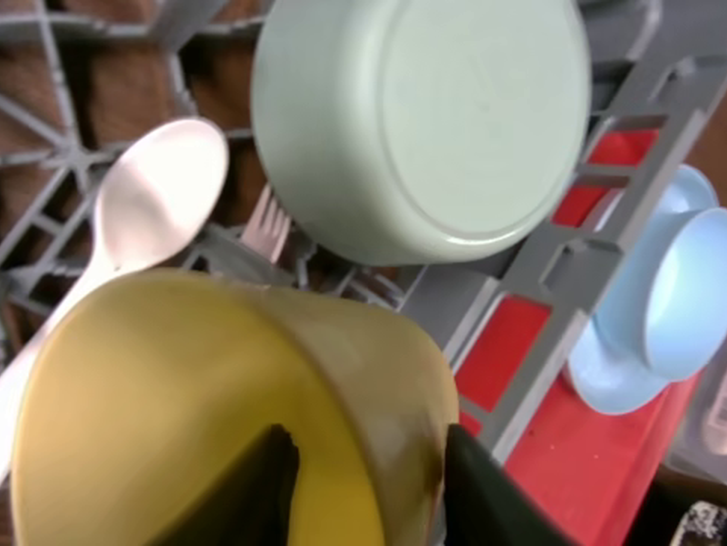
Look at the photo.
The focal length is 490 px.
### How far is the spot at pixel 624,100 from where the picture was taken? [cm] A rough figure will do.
21

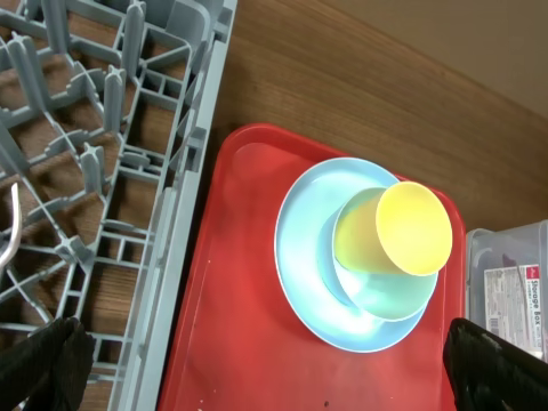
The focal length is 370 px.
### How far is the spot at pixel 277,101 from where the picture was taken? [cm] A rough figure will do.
38

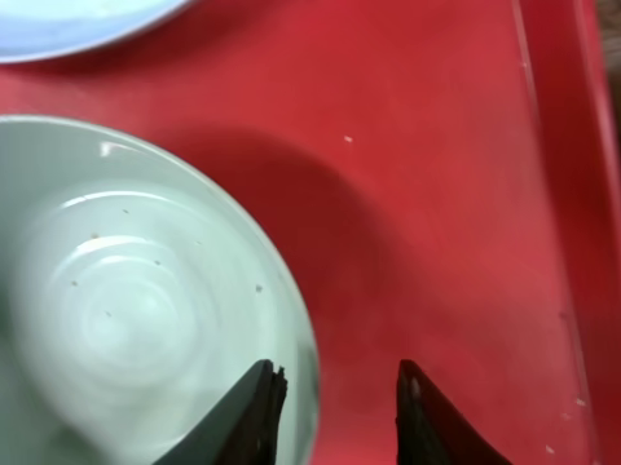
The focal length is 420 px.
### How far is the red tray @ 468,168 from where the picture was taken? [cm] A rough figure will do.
14

